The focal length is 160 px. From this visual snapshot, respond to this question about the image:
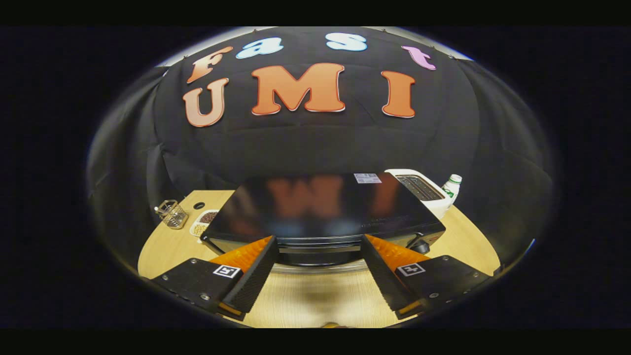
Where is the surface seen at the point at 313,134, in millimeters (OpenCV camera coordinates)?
(-24, -245, 664)

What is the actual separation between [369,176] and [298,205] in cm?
18.3

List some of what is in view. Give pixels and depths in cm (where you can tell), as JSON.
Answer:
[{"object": "white bottle", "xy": [452, 187], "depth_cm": 39.5}, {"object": "small wire basket", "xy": [172, 214]}, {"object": "door handle", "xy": [320, 250], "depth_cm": 18.6}, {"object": "toaster oven", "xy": [323, 209], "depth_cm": 25.0}, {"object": "shallow tray", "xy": [205, 222], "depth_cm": 46.3}, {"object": "white slot toaster", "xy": [424, 190], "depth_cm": 40.5}]

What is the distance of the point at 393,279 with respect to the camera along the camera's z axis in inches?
2.85

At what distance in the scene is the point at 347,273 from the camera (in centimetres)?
31.7

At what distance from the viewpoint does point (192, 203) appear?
59.1 cm

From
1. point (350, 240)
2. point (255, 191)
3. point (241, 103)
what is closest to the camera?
point (350, 240)

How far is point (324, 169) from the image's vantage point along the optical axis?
0.754 meters

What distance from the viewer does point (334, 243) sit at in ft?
0.619

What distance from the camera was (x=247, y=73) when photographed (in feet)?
1.600

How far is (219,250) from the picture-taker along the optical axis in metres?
0.198

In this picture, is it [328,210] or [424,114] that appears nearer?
[328,210]

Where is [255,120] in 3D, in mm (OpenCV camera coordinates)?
(-284, -322, 621)

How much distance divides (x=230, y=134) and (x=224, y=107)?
158 millimetres

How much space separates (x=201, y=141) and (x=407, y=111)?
41.17 inches

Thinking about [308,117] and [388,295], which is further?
[308,117]

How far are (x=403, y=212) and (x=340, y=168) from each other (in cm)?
53.6

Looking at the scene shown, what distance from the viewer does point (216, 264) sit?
3.01 inches
